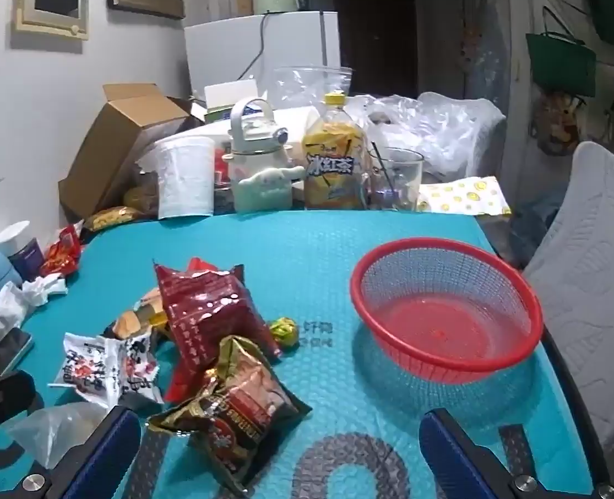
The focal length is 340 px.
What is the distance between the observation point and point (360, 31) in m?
3.253

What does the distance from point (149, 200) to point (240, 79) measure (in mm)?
661

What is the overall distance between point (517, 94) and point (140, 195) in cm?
199.0

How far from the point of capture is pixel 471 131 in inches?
25.12

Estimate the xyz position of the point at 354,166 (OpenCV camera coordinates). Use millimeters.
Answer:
(70, -124, 487)

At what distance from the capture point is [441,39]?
281.2cm

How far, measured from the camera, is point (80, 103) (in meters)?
0.590

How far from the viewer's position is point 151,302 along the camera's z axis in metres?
0.334

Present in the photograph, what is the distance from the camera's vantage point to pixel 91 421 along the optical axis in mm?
187

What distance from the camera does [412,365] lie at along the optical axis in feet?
0.812

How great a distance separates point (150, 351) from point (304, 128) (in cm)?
42.8

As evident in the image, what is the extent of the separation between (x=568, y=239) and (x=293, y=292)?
0.546 metres

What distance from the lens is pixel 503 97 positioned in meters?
1.675

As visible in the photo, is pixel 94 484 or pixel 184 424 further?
pixel 184 424

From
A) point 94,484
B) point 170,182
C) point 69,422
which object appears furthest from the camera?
point 170,182

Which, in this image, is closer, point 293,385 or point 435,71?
point 293,385

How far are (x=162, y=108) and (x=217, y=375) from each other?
23.51 inches

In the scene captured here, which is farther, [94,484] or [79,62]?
[79,62]

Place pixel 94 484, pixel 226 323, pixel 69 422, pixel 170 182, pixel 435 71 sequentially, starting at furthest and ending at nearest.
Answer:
pixel 435 71
pixel 170 182
pixel 226 323
pixel 69 422
pixel 94 484

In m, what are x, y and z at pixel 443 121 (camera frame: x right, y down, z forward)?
(0.335, -0.327, 0.755)

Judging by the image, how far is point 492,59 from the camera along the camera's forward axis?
168.9cm

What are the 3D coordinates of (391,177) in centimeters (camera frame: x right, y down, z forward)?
(12.9, -11.3, 50.1)

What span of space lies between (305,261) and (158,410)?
24.4 cm
